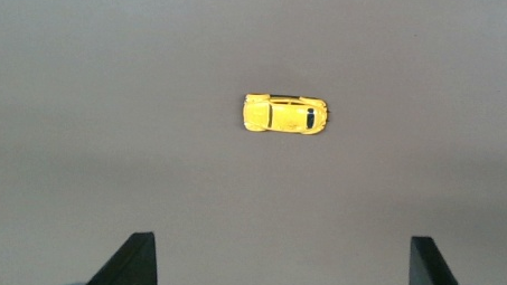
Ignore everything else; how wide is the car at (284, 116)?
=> 4.3 cm
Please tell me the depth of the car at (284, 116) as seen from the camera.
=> 53.3 cm
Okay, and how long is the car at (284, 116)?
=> 10.8 cm
